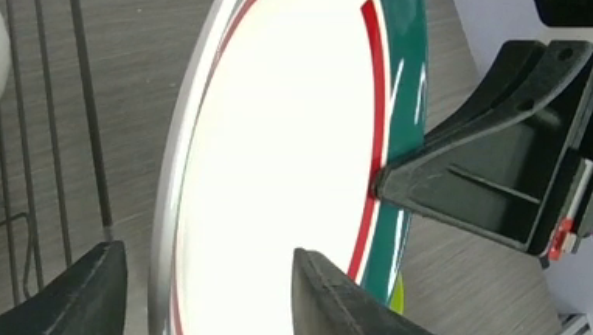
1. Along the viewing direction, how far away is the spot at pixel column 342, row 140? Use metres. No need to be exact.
The depth is 0.27 m.
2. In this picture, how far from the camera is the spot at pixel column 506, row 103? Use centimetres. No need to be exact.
Approximately 32 cm.
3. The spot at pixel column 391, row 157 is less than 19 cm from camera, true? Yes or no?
No
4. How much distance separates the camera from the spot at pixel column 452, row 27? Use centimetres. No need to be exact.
80 cm or so.
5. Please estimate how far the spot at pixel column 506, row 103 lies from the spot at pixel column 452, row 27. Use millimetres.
Best guess: 503 mm.
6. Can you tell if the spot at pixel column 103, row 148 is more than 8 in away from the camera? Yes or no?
Yes
